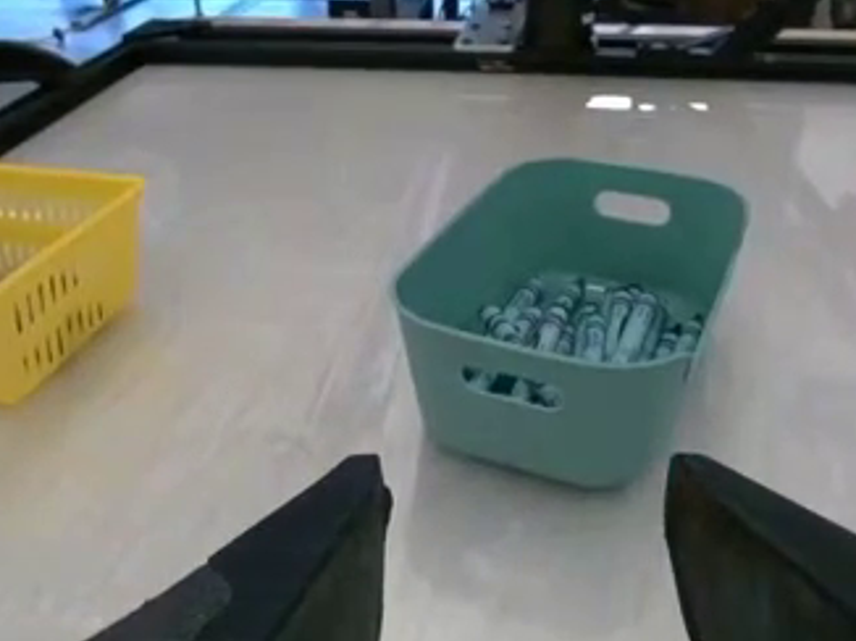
**From the tips of the fingers, how far forward along the approach axis is the teal basket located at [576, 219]? Report lengths in inches. Roughly is fine. Digits only.**
12

**left or right of the jaws: the teal basket**
right

